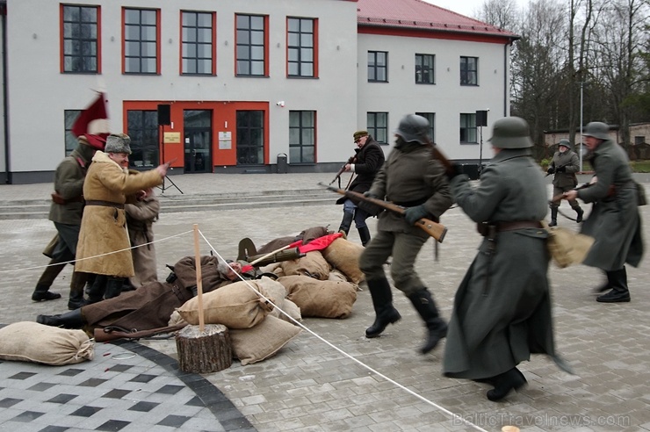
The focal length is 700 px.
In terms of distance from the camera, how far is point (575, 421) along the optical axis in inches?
166

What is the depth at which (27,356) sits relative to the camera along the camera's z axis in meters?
5.56

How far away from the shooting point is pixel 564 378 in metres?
5.00

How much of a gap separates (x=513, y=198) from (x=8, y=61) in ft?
91.1

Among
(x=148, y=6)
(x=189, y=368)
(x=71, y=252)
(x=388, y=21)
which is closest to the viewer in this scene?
(x=189, y=368)

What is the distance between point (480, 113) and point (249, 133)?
1066 cm

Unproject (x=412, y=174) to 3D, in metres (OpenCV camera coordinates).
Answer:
(0.71, -0.34, 5.64)

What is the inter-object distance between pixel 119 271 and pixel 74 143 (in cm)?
2393

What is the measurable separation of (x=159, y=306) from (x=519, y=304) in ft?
11.8

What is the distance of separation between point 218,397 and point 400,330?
2.26 m

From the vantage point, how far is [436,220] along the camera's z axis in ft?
18.6

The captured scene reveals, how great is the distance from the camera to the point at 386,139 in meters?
36.1

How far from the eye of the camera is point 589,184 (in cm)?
751

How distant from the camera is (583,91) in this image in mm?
47094

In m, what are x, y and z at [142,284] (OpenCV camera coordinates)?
(-2.01, 0.75, 7.70)

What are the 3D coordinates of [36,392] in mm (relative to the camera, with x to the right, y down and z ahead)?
(-2040, 1252, 4934)

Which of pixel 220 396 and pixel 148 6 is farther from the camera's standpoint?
pixel 148 6

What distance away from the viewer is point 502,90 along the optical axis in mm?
39000

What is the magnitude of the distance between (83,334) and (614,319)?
4941 millimetres

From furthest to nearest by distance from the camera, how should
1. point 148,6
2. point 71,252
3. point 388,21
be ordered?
1. point 388,21
2. point 148,6
3. point 71,252

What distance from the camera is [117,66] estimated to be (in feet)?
97.3

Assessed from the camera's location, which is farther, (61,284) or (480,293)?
(61,284)

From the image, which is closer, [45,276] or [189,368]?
[189,368]
